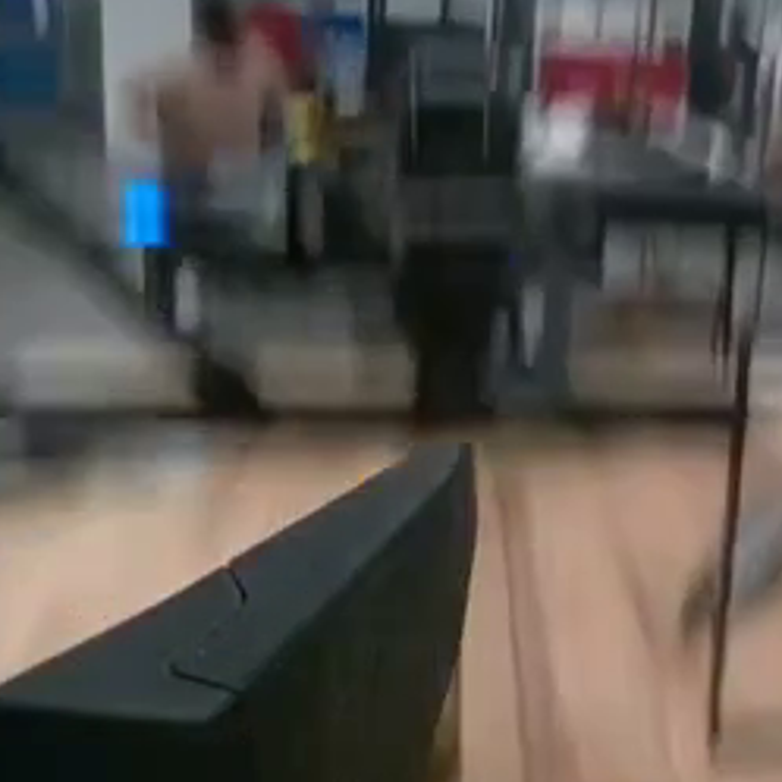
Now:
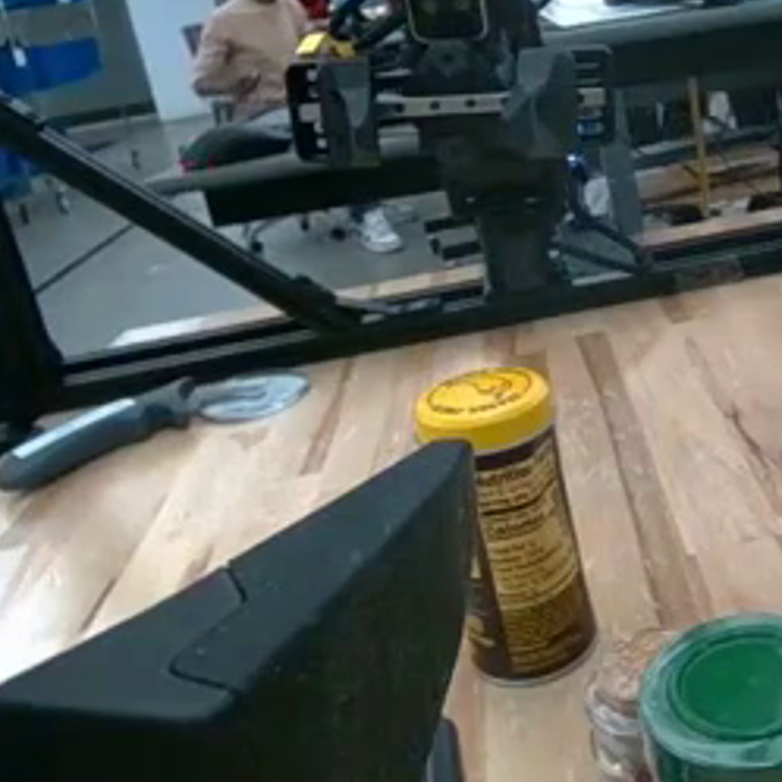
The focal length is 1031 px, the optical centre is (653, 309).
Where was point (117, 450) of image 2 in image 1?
out of view
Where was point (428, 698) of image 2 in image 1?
on the gripper
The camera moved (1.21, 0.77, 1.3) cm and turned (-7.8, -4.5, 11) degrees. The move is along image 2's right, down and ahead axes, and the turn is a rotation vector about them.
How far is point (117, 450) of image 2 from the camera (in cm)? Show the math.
Match in image 1: out of view, so can't triangulate
Depth by eye ~ 64.6 cm
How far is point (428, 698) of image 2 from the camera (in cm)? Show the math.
Match in image 1: it moves with the camera, so can't triangulate
Depth by eye ~ 9.0 cm
